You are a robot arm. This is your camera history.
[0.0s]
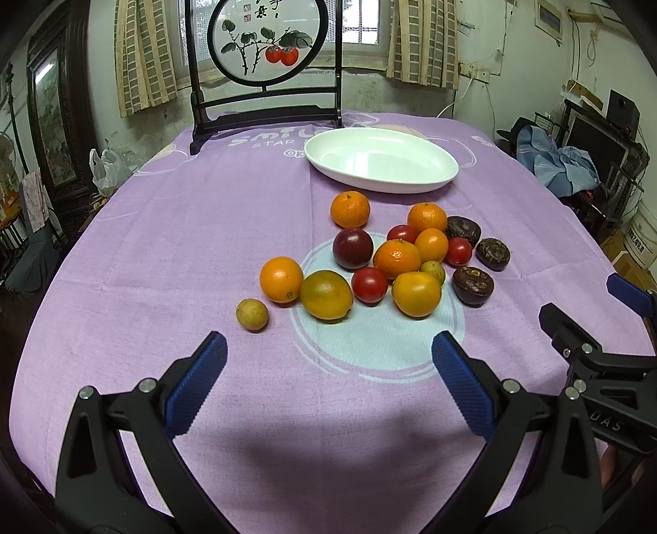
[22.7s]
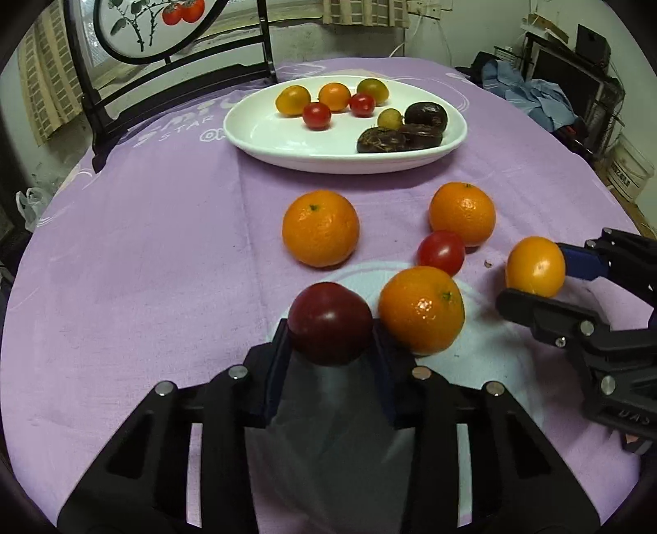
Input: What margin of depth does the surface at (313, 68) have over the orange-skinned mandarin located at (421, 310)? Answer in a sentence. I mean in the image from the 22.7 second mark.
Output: The offset in depth of the surface at (313, 68) relative to the orange-skinned mandarin located at (421, 310) is 29.6cm.
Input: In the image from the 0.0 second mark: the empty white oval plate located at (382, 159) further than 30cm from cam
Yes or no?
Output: Yes.
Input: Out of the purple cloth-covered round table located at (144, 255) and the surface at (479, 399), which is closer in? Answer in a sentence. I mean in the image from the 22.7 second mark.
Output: From the camera's viewpoint, the closer of the purple cloth-covered round table located at (144, 255) and the surface at (479, 399) is the surface at (479, 399).
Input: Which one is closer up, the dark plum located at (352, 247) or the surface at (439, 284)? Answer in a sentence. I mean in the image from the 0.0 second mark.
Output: Between the dark plum located at (352, 247) and the surface at (439, 284), the lens is nearest to the surface at (439, 284).
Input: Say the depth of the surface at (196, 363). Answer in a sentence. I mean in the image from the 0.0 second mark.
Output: Looking through the camera, the surface at (196, 363) is about 7.9cm away.
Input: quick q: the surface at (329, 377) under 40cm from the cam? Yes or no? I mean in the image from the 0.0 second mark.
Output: Yes.
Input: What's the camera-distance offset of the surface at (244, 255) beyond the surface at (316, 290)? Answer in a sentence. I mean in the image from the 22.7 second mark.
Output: Compared with the surface at (316, 290), the surface at (244, 255) is farther from the lens by 4.6cm.
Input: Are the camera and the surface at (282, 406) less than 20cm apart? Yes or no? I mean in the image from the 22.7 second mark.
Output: Yes.
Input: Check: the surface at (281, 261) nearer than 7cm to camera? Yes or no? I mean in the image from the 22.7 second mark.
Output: No.
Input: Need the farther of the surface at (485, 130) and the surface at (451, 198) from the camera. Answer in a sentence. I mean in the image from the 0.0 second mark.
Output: Of the surface at (485, 130) and the surface at (451, 198), the one farther from the camera is the surface at (485, 130).
